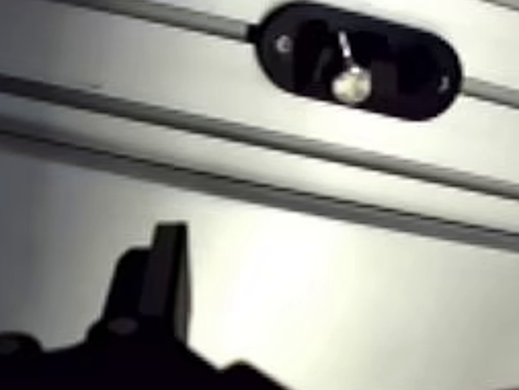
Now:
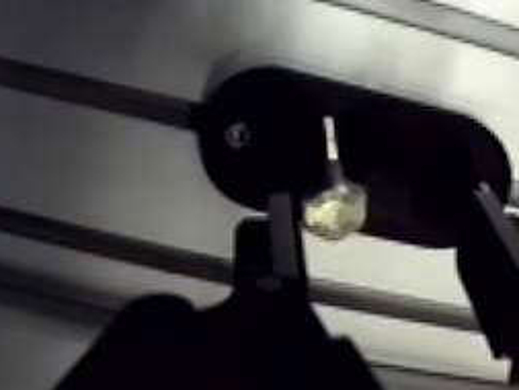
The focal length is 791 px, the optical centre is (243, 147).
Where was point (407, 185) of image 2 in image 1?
[394, 78]
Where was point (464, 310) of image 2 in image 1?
[434, 171]
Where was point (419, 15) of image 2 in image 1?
out of view
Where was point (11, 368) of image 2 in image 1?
[120, 216]
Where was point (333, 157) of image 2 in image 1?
[347, 54]
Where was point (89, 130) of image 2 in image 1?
[181, 44]
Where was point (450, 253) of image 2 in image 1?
[423, 128]
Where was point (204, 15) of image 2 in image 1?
out of view
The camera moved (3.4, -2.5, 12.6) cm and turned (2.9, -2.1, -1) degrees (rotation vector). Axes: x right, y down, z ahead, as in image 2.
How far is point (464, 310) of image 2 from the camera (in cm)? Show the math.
Match in image 1: (434, 171)
Lens distortion: too large to triangulate
Depth ~ 27.9 cm
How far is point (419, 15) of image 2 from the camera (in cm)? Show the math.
Match in image 1: out of view, so can't triangulate
Depth ~ 25.0 cm
